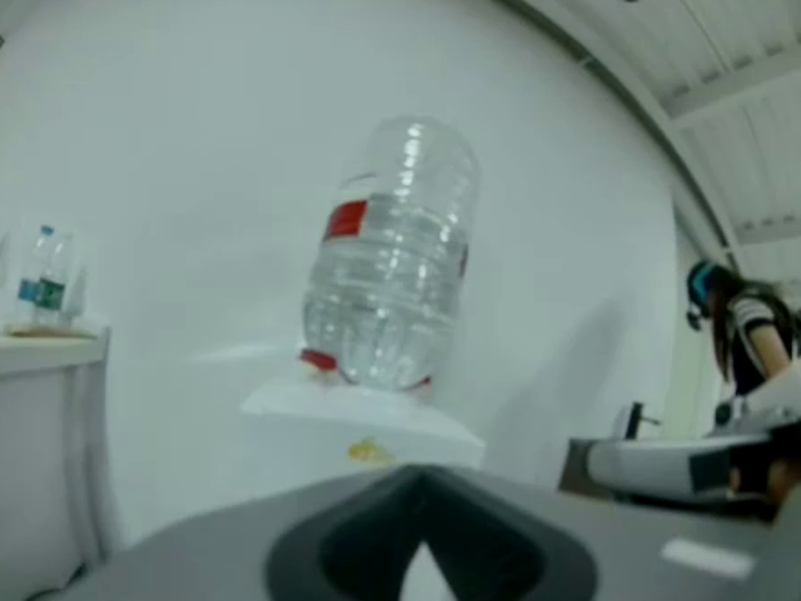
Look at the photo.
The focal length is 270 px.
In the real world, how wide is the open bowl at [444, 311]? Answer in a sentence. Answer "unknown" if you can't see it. unknown
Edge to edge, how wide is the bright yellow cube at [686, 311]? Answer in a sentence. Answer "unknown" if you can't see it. unknown
